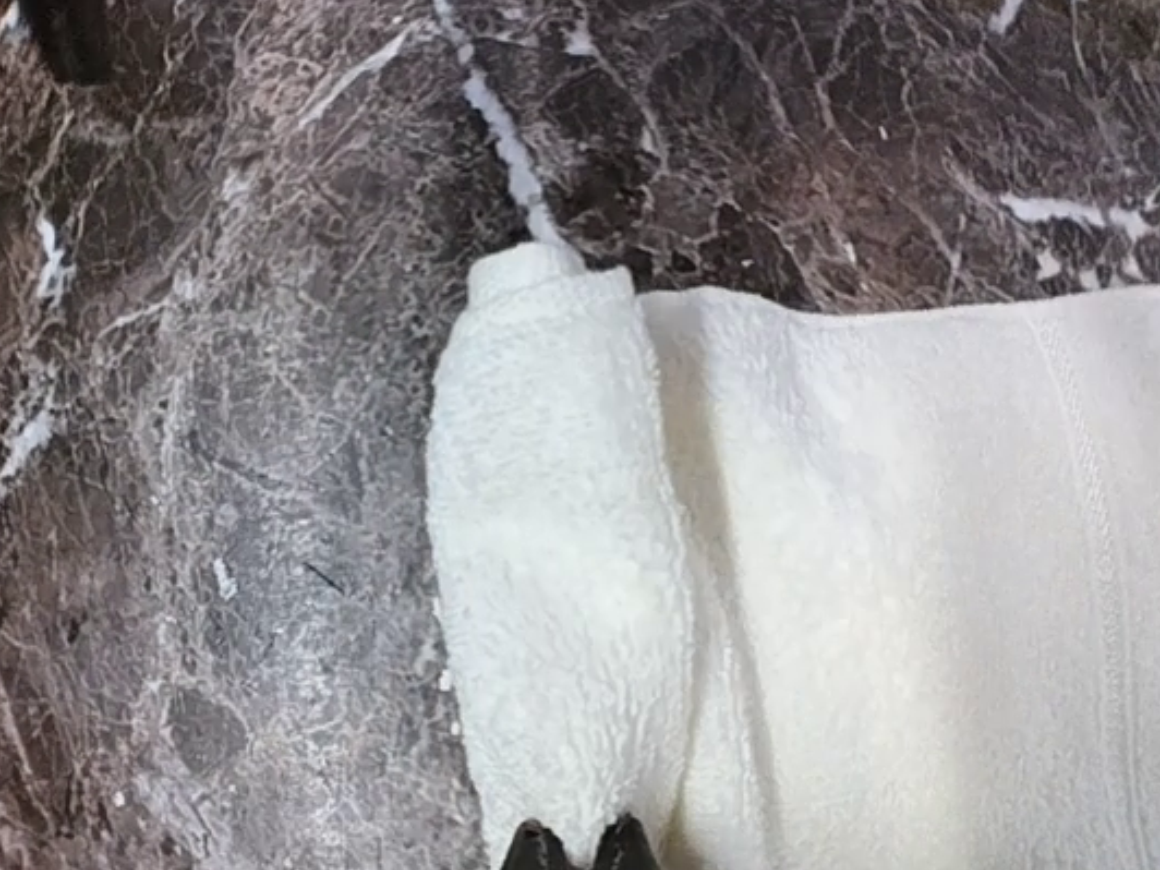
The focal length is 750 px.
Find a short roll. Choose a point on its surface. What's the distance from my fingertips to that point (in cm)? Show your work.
Where the fingertips would meet: pixel (577, 851), depth ≈ 9.4 cm
Short roll: pixel (554, 605), depth ≈ 10.3 cm
Ahead = object depth − fingertip depth = 10.3 − 9.4 = 0.9 cm
Right of the fingertips ≈ -0.3 cm
Down from the fingertips ≈ -3.3 cm
Distance = √(ahead² + right² + down²) = √(0.9² + (-0.3)² + (-3.3)²) = 3.4 cm
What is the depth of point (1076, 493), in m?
0.11
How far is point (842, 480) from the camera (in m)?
0.11
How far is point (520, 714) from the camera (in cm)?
10.0
